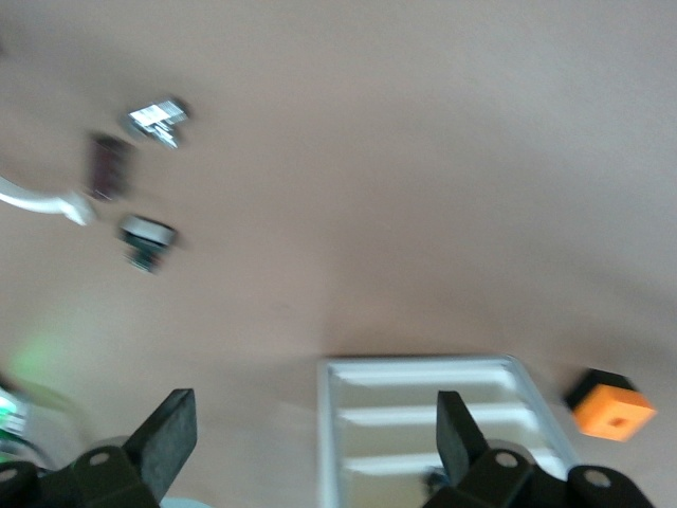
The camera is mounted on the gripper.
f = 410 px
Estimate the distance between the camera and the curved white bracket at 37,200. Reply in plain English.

About 43.2 centimeters.

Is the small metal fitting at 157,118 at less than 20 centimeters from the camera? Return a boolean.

False

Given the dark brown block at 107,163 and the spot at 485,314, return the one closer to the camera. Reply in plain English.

The dark brown block at 107,163 is closer to the camera.

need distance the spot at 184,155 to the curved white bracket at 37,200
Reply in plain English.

approx 16.7 centimeters

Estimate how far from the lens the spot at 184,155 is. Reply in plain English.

Around 42.5 centimeters.

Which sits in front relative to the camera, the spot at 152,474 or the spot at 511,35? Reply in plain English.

The spot at 152,474 is closest.

